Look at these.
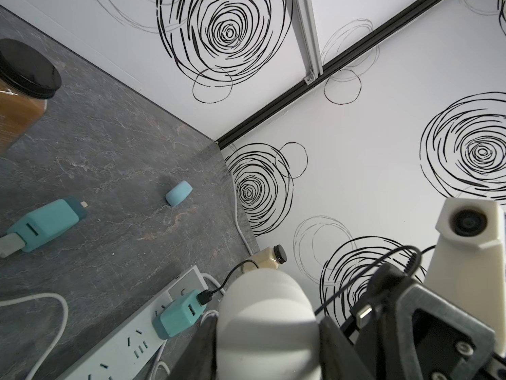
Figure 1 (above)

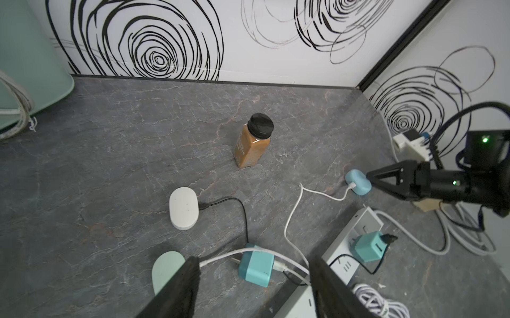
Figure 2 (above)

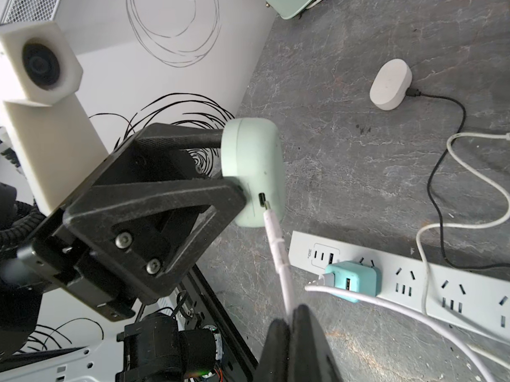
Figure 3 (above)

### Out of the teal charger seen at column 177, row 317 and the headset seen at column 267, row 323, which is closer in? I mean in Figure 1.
headset

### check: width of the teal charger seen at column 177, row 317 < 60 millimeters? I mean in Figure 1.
yes

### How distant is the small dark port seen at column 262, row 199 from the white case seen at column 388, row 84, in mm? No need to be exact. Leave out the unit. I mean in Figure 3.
286

